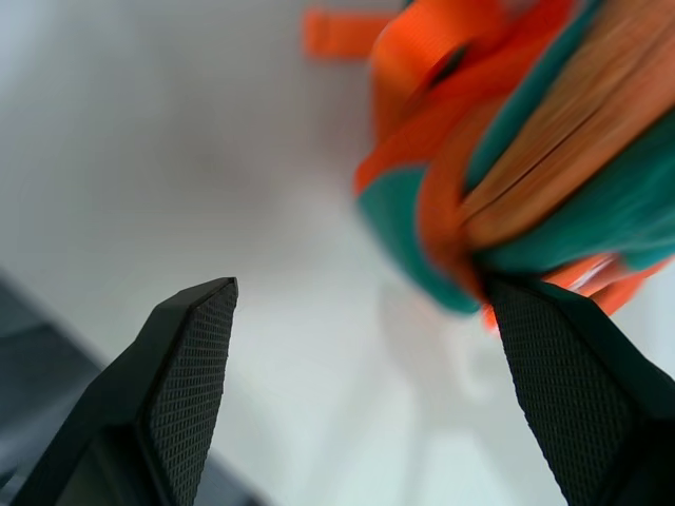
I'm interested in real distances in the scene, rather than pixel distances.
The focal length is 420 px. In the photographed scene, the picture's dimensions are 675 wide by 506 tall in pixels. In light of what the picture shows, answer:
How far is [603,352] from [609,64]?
0.045m

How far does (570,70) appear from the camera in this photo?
0.067 meters

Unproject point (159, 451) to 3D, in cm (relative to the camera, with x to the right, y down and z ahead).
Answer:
(-2.5, 2.9, 6.0)

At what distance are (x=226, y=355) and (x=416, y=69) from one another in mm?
109

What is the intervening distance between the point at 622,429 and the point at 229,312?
3.10 inches

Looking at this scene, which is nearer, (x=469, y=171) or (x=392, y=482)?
(x=469, y=171)

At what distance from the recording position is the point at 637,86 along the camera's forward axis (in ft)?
0.209

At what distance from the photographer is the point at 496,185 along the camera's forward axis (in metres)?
0.079

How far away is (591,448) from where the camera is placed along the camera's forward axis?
6.4 centimetres

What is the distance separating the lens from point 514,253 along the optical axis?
0.085 m

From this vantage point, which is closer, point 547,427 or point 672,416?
point 672,416

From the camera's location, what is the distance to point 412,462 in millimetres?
198

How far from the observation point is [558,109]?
2.66 inches

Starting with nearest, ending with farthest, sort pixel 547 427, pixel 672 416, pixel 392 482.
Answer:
pixel 672 416
pixel 547 427
pixel 392 482

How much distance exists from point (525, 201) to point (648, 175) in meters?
0.019

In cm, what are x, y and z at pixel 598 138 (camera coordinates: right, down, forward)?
(4.3, -1.8, 6.6)

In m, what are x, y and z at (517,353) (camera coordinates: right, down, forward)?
(0.039, 0.021, 0.087)

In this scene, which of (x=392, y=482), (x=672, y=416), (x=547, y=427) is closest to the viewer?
(x=672, y=416)

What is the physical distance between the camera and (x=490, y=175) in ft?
0.260

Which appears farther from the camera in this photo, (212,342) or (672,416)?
(212,342)

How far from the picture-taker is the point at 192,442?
0.072m

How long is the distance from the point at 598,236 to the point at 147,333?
0.081 m
